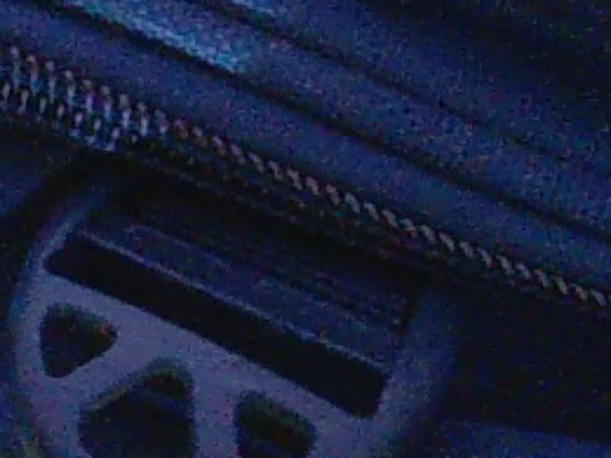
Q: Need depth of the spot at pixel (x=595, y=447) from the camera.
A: Roughly 7.1 centimetres.
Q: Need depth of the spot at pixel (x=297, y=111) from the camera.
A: Roughly 6.8 centimetres.
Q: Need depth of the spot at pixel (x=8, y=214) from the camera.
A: Roughly 7.3 centimetres.
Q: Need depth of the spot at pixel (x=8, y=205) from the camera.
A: Roughly 7.2 centimetres.
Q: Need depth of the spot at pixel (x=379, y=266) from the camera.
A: Roughly 7.2 centimetres.
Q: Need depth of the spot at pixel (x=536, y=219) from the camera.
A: Roughly 7.0 centimetres.
